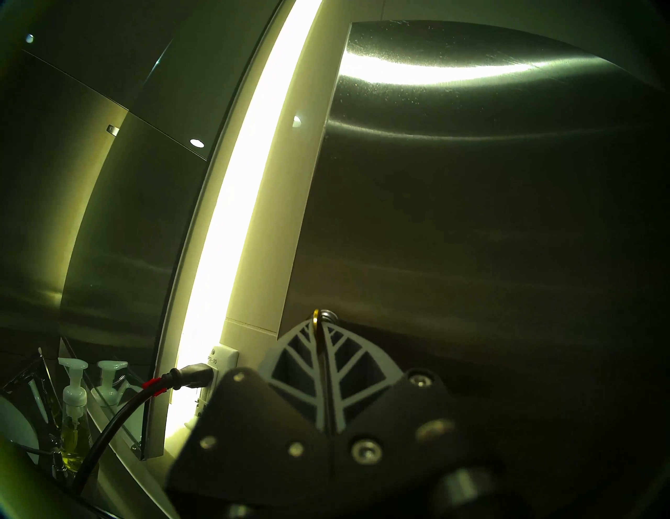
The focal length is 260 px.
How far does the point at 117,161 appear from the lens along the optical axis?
0.573 meters

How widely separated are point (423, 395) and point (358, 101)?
0.636 feet

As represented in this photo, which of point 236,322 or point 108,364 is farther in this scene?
point 108,364

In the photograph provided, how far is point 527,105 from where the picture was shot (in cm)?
13.7

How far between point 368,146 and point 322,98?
0.689 feet

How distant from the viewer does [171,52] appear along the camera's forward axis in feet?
2.151

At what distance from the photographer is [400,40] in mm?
187

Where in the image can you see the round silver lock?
(329, 315)

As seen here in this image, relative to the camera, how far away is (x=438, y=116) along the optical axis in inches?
6.16

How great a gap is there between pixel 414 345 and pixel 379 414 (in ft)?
0.244

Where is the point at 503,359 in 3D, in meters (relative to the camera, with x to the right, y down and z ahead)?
(0.082, 0.048, 0.110)

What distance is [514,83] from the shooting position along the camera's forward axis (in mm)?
144

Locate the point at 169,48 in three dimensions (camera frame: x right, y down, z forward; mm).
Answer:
(-538, -697, 688)

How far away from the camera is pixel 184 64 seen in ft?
1.814

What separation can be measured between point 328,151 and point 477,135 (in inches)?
3.87

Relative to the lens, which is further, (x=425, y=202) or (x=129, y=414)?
(x=129, y=414)

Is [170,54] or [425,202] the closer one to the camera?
[425,202]

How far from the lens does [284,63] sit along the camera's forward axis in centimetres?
38.8
